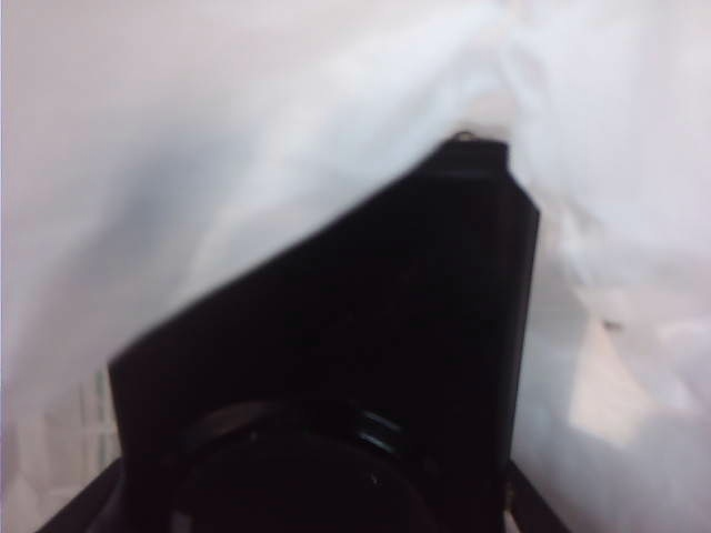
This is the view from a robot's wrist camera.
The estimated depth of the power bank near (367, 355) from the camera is 3.3 inches.
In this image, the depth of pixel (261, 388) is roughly 3.4 inches.
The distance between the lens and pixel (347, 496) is 3.3 inches.
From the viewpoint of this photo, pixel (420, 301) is 3.3 inches away.
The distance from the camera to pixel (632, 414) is 3.8 inches.
